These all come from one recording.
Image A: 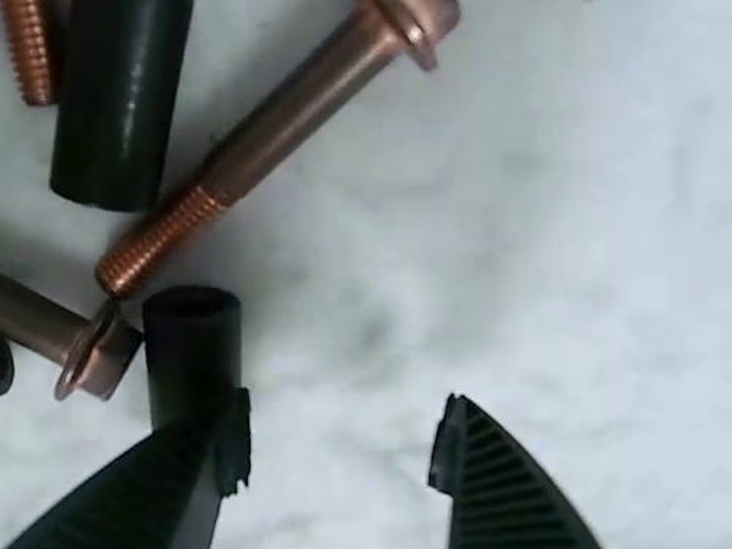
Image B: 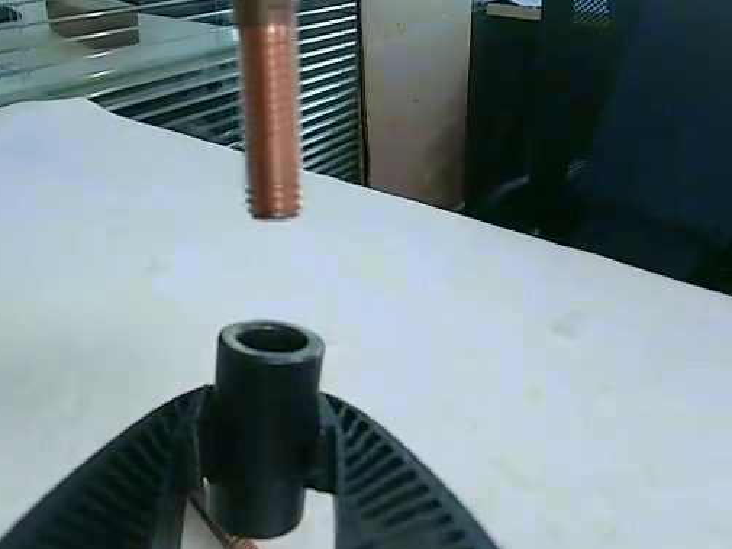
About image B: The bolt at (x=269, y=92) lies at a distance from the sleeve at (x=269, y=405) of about 5 cm.
